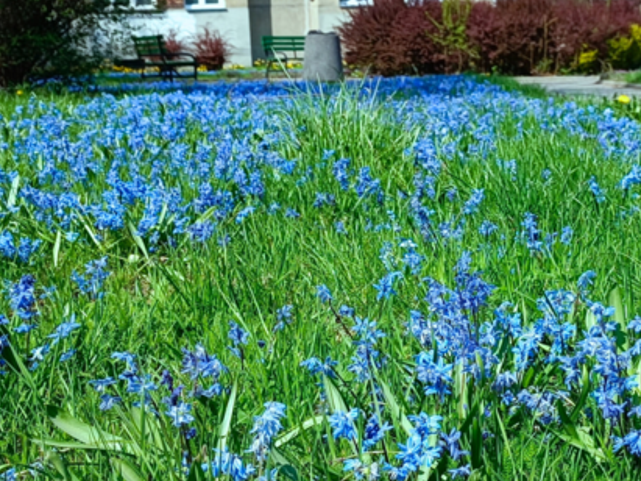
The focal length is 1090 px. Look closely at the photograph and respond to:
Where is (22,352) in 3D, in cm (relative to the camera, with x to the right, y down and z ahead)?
(-74, 28, 267)

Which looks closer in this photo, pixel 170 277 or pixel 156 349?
pixel 156 349

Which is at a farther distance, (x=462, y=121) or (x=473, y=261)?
(x=462, y=121)

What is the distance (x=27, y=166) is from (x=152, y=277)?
1.86 m

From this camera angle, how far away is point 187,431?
7.32 ft

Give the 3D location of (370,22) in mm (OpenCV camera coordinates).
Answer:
(1115, -4912, 24592)

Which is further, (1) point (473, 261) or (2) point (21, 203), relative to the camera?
(2) point (21, 203)

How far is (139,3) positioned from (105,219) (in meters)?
27.3

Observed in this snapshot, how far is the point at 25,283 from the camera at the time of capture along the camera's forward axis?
2861 millimetres

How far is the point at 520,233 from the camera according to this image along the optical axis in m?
3.87

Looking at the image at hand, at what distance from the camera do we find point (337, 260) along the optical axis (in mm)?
3750

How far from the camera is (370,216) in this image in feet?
14.9

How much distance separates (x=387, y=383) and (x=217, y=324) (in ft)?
2.57

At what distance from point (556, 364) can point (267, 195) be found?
8.27 ft

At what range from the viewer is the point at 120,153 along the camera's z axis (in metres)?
5.63

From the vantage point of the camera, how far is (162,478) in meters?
2.08

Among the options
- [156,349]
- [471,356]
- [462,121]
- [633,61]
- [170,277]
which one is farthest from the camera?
[633,61]

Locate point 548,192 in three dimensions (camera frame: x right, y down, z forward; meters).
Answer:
(0.95, -0.20, 4.61)

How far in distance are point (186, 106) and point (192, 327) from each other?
4.96 meters

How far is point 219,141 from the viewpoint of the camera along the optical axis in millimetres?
5838

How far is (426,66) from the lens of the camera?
77.7 ft

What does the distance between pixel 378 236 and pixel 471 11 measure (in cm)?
1972

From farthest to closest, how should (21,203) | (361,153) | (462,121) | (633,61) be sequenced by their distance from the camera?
(633,61), (462,121), (361,153), (21,203)
